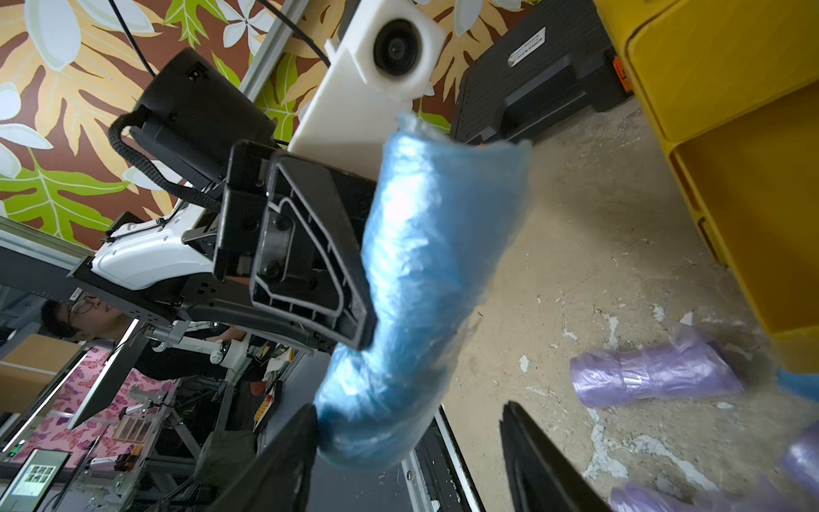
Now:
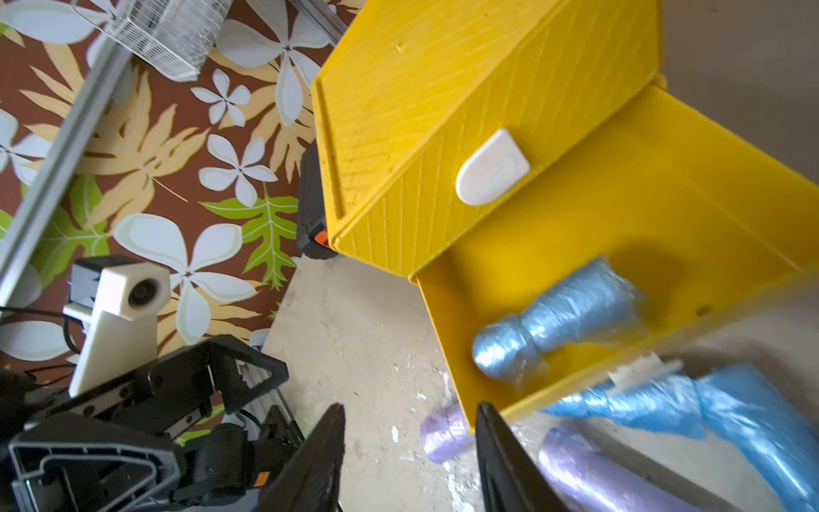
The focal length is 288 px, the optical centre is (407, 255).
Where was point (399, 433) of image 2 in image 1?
[530, 364]
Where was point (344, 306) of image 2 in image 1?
hidden
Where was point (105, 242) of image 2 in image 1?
[291, 119]
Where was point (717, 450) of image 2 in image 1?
out of view
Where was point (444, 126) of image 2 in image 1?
out of view
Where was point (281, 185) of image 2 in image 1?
[436, 100]
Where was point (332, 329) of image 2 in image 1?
hidden
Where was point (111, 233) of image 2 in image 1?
[297, 113]
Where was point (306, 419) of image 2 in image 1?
hidden
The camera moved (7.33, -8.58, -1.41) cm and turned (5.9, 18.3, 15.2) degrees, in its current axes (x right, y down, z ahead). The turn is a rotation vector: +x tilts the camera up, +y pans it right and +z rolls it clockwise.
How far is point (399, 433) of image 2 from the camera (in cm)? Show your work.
In image 1: (530, 364)
Lens distortion: small, but non-square pixels can throw off triangulation
Depth ~ 36.3 cm
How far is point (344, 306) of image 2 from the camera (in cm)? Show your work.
In image 1: hidden, so can't triangulate
Depth ~ 52.2 cm
